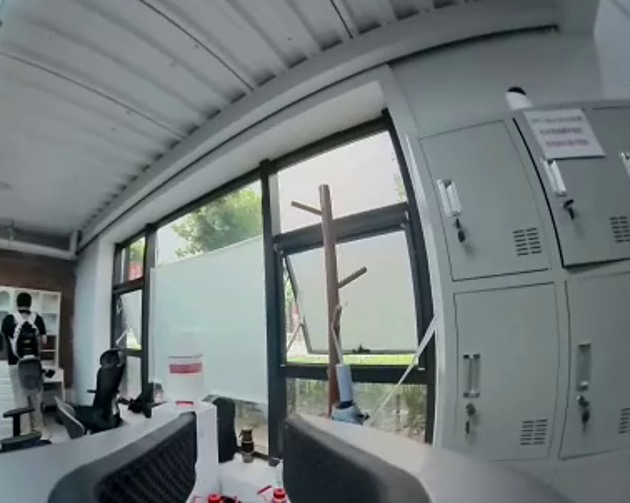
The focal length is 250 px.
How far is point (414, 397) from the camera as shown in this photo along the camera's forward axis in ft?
4.672

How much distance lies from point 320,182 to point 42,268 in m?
4.330

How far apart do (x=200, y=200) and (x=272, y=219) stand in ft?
3.324

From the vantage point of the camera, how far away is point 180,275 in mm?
2320

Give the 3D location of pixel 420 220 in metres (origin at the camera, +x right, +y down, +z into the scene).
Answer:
(0.598, -0.178, 1.469)

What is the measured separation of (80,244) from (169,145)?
2.725 m

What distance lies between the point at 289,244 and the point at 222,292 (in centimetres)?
76.6

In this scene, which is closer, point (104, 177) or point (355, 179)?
point (355, 179)

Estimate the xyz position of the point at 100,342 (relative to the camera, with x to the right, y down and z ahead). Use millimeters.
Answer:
(-2910, 1222, 2481)

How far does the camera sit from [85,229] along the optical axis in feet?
9.560

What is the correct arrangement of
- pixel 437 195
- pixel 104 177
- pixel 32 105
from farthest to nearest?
pixel 104 177 → pixel 32 105 → pixel 437 195

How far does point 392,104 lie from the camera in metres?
1.430

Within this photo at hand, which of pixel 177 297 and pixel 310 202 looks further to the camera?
pixel 177 297

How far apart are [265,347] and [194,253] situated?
4.205 ft

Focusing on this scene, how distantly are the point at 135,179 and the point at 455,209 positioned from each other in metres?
2.931

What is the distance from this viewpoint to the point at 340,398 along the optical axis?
23.56 inches

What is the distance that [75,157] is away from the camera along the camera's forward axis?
67.55 inches

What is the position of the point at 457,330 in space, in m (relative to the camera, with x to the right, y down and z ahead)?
(0.388, 0.194, 0.651)

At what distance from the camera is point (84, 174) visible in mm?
1967

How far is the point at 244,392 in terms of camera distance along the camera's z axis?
1.749 metres

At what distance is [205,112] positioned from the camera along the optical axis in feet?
6.081

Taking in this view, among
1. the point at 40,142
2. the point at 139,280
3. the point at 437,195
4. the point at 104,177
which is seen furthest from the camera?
the point at 139,280
